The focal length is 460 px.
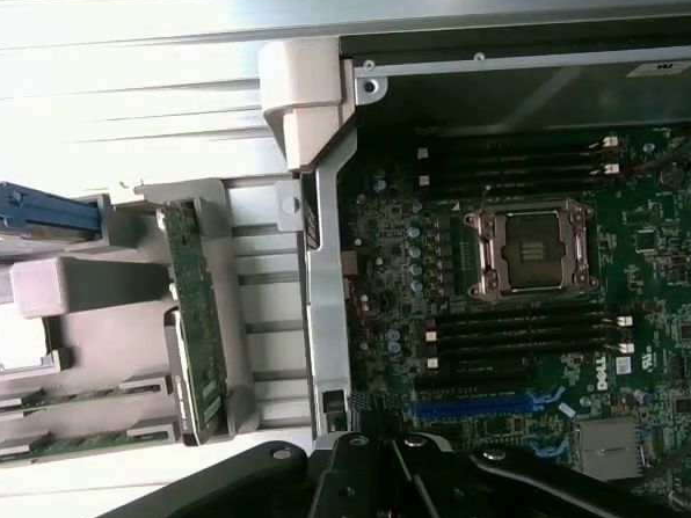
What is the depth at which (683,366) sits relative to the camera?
1.135ft

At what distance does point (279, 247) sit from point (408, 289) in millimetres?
109

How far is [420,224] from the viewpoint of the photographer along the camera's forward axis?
353 mm

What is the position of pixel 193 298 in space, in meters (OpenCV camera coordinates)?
(-0.103, 0.027, 0.307)

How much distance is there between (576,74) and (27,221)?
0.316 meters

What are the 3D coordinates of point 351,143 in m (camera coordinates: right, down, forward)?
(0.003, -0.055, 0.220)

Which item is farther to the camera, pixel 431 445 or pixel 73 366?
pixel 73 366

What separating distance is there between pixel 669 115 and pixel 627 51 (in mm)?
156

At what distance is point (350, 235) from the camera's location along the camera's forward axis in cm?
35.3

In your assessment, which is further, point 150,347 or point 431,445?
point 150,347

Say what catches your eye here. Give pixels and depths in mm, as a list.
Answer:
- case (325, 287): 209 mm

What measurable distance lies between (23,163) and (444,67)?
0.350 meters

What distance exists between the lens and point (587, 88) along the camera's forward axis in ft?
0.896

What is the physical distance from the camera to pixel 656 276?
355 mm

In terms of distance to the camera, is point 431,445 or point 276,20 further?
point 276,20

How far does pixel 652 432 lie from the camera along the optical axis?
35.3 centimetres

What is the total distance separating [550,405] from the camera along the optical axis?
13.90 inches

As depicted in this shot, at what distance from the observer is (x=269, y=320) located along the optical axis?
37.1 centimetres
